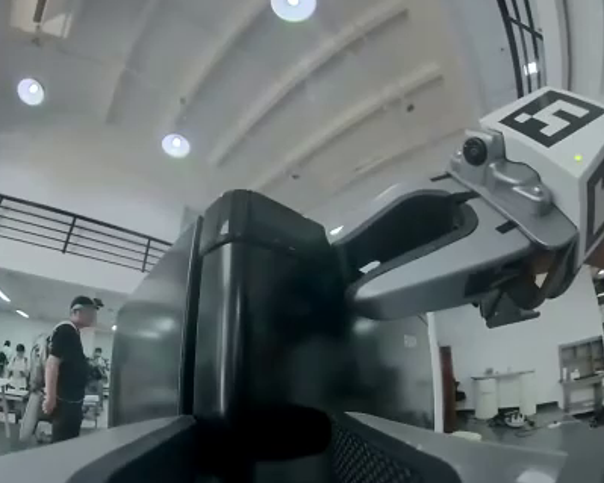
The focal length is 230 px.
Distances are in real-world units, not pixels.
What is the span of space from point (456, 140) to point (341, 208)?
3.91 metres

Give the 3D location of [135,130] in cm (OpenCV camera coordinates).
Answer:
(-383.1, -290.5, 467.0)

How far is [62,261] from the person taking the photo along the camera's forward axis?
2.74 metres

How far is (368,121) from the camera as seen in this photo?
18.056 ft

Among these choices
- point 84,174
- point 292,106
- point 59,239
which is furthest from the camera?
point 292,106

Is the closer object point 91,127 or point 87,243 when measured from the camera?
point 87,243

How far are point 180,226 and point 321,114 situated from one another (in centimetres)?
421.6

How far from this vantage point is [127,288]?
3475 mm

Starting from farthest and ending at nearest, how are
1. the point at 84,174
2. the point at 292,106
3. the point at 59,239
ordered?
the point at 292,106 → the point at 84,174 → the point at 59,239

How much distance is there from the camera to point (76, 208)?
3.28 metres

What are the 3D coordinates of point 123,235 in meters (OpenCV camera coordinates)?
(-3.550, -0.301, 3.878)

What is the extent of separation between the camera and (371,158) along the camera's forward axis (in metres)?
6.37

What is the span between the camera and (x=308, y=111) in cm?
529.4

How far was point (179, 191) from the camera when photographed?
17.490ft

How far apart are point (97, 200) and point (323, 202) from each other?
6124 mm

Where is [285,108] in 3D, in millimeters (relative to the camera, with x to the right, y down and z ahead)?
(-314, -3088, 5181)

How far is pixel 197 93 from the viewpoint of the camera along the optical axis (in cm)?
448.6

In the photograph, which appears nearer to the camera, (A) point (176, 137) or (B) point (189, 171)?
(A) point (176, 137)

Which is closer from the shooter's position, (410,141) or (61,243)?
(61,243)

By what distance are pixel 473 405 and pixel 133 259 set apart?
22.861 feet

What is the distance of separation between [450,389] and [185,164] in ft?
24.37

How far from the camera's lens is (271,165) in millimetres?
6467

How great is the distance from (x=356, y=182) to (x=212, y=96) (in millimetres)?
4436
